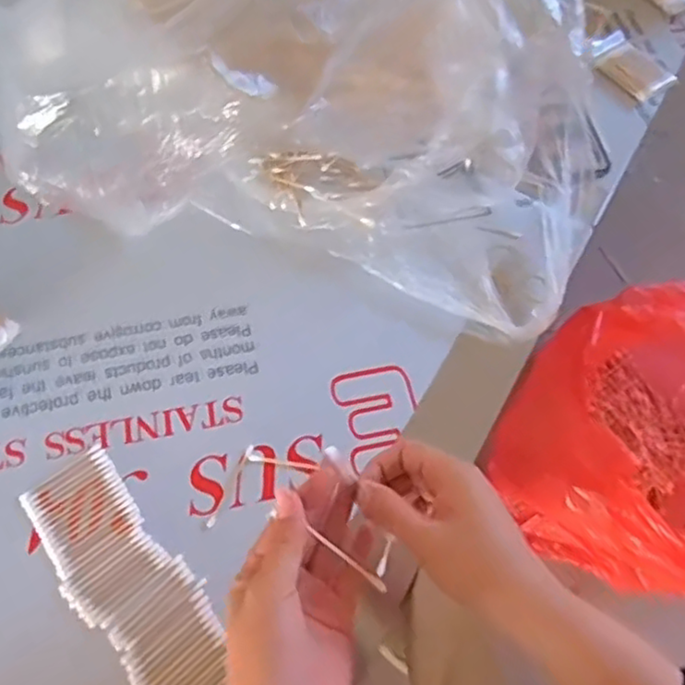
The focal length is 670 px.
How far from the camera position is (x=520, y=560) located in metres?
0.38

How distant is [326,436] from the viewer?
1.887ft

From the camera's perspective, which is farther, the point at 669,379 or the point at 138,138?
the point at 669,379

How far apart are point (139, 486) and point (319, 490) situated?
0.20 metres

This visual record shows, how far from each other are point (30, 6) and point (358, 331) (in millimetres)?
416

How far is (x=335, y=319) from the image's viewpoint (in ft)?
2.02

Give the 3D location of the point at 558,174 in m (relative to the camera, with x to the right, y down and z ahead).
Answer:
(0.213, -0.168, 0.664)

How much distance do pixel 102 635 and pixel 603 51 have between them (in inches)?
30.35

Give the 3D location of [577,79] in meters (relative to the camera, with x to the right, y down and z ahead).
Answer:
(0.253, -0.284, 0.714)

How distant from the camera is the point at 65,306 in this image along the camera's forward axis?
0.59 m

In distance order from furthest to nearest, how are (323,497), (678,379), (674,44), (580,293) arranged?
1. (580,293)
2. (678,379)
3. (674,44)
4. (323,497)

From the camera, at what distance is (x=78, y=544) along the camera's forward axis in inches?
20.55

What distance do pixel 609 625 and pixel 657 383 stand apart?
2.523 feet

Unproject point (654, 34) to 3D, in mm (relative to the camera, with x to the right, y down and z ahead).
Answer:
(372, -369, 793)

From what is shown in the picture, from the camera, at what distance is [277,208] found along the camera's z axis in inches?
25.15

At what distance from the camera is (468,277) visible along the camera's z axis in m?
0.64

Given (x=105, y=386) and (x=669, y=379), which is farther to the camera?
(x=669, y=379)

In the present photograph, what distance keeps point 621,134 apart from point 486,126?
0.21 m

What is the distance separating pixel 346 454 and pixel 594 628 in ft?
0.80

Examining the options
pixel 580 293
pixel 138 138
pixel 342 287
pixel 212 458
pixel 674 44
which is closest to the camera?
pixel 138 138

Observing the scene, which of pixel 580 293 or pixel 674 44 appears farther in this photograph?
pixel 580 293

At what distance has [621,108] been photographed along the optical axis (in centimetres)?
74.0

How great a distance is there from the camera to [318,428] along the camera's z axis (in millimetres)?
576
